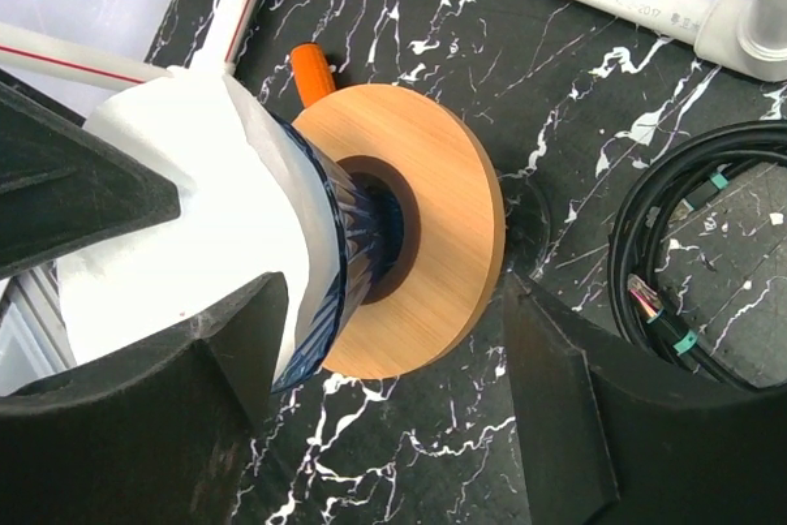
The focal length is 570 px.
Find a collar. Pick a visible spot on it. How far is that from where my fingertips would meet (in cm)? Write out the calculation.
Where the fingertips would meet: at (389, 285), depth: about 14.9 cm
Collar: at (444, 239), depth: about 21.1 cm
Forward = object depth - fingertip depth = 21.1 - 14.9 = 6.2 cm
Right of the fingertips: about 1.7 cm
Down from the fingertips: about -1.0 cm
Straight-line distance = sqrt(forward^2 + right^2 + down^2) = sqrt(6.2^2 + 1.7^2 + (-1.0)^2) = 6.5 cm
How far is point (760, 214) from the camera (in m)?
0.283
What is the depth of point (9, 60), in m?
0.337
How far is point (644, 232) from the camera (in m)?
0.300
